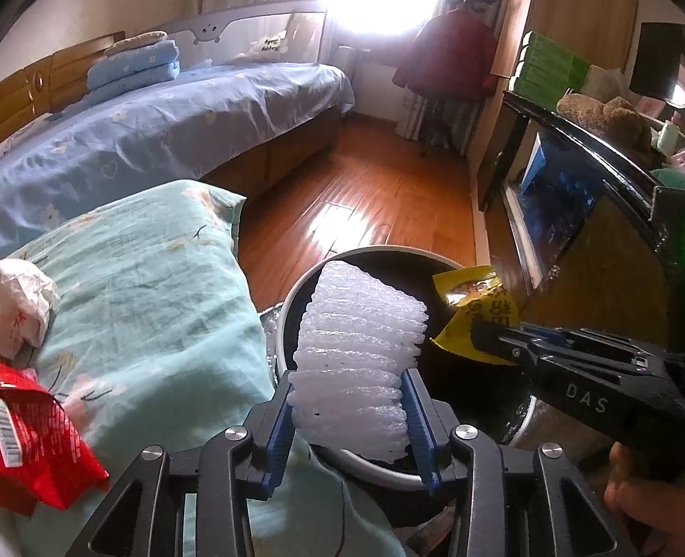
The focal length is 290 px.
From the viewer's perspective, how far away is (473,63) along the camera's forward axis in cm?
127.7

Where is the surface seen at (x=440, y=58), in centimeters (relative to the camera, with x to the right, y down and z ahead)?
(58.1, -137.6, 137.0)

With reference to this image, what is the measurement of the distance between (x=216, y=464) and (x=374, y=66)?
2.476 meters

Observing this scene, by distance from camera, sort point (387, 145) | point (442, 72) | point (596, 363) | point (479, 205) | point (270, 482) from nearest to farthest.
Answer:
1. point (270, 482)
2. point (596, 363)
3. point (479, 205)
4. point (442, 72)
5. point (387, 145)

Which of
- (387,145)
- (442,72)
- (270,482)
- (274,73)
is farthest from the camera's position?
(387,145)

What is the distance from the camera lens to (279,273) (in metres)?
0.850

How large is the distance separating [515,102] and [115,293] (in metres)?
1.270

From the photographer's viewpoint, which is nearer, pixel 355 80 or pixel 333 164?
pixel 333 164

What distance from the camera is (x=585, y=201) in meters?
0.403

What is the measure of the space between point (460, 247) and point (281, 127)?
0.790 meters

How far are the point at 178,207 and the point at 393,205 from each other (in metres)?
1.075

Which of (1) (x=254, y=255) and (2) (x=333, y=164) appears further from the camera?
(2) (x=333, y=164)

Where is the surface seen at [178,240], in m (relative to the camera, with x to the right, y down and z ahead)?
(-0.125, -0.031, 0.199)

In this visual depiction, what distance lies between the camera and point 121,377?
4.66 inches

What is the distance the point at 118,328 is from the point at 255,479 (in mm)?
144

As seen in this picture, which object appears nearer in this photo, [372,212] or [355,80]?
[372,212]

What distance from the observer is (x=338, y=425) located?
8.5 cm

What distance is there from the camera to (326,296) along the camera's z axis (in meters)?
0.108

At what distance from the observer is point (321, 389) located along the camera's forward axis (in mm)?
88

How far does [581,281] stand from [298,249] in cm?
78.2

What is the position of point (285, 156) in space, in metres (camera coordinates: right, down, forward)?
(-0.222, -0.472, 1.058)

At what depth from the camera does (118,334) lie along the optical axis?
0.138 metres

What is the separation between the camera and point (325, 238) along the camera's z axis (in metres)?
0.991
